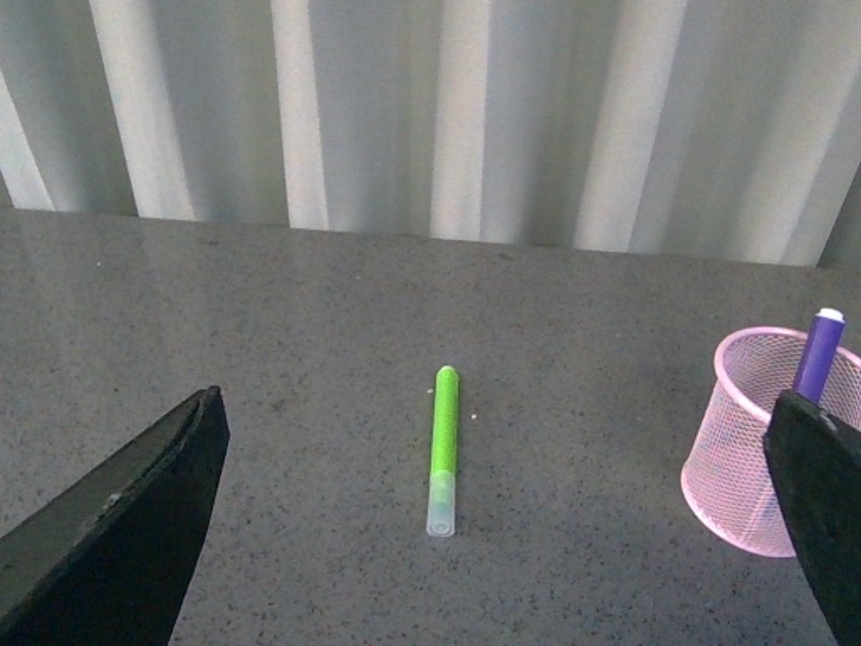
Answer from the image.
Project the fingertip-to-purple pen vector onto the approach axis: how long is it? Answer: 0.227m.
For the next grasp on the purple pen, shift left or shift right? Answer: Right.
